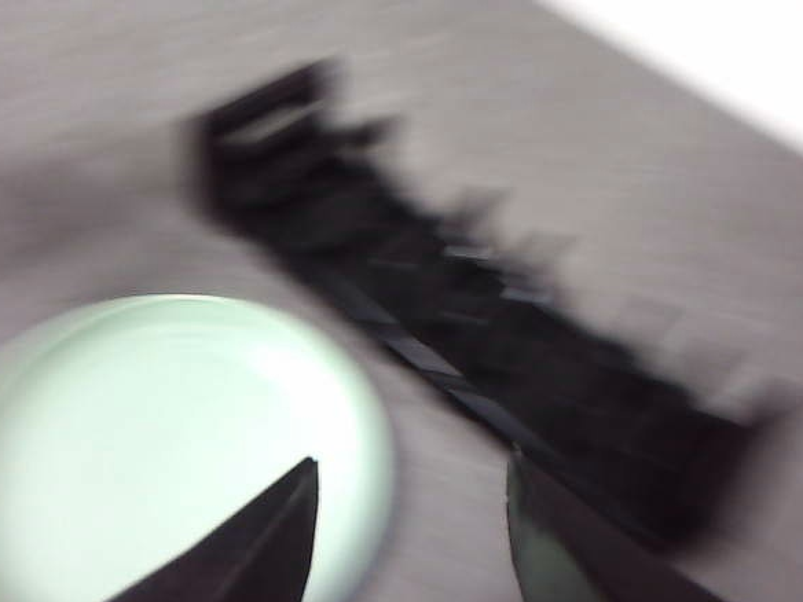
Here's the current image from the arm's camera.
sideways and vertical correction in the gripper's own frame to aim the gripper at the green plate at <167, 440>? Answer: Left by 136 millimeters / down by 112 millimeters
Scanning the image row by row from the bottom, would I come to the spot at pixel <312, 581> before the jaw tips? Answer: Yes
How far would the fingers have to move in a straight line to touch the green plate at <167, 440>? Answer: 264 millimeters
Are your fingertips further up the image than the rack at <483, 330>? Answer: No
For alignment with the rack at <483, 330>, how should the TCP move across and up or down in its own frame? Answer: Right by 48 millimeters / down by 79 millimeters
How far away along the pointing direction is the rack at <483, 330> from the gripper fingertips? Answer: 279 millimeters
